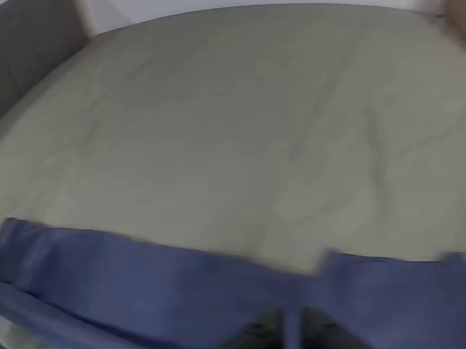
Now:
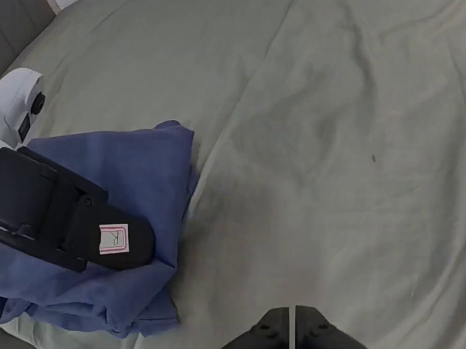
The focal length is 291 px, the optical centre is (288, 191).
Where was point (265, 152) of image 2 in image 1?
[292, 263]
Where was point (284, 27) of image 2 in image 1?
[316, 129]
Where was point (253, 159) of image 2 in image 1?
[282, 268]
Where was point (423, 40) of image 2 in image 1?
[438, 160]
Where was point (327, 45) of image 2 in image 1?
[354, 158]
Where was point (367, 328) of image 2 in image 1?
out of view
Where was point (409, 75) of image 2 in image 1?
[421, 200]
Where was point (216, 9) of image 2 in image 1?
[253, 91]
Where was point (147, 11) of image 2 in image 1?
[185, 72]
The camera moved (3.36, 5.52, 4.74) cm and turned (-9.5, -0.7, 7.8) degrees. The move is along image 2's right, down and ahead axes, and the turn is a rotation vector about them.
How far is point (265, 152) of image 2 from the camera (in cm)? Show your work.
In image 1: (292, 263)
Lens distortion: small
With the camera's turn undone = (292, 263) rotated by (9.5, 0.7, -7.8) degrees = (302, 212)
Shift in y = 212 - 152 = 60 px
Pixels from centre = 212 - 191 = 21 px
Depth = (focal length * move down - pixels from centre * move ahead) / shift = (291 * 5.52 - 21 * 4.74) / 60 = (1606.32 - 99.54) / 60 = 1506.78 / 60 = 25.1 cm
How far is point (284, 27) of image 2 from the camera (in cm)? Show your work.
In image 1: (316, 129)
Lens distortion: too large to triangulate
Depth by eye ≈ 34.6 cm
